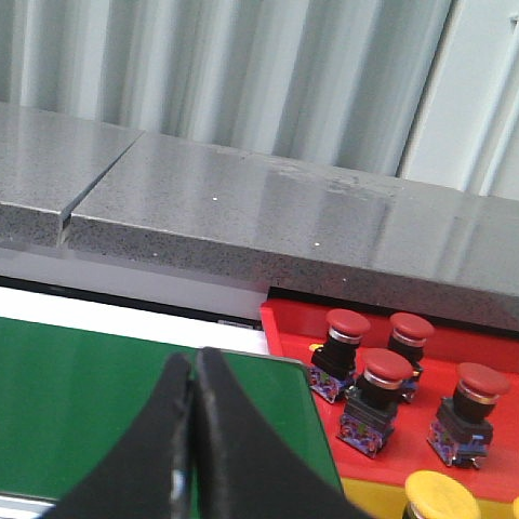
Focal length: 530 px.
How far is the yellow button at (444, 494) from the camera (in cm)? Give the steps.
Physical size ≈ 3.6 cm
Edges: (406, 494), (471, 494)
Size in pixels = 471 - 406 = 65 px
Depth = focal length × physical size / size in pixels = 530 × 3.6 / 65 = 29.4 cm
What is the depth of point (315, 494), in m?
0.064
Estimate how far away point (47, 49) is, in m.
1.092
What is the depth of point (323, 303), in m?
0.563
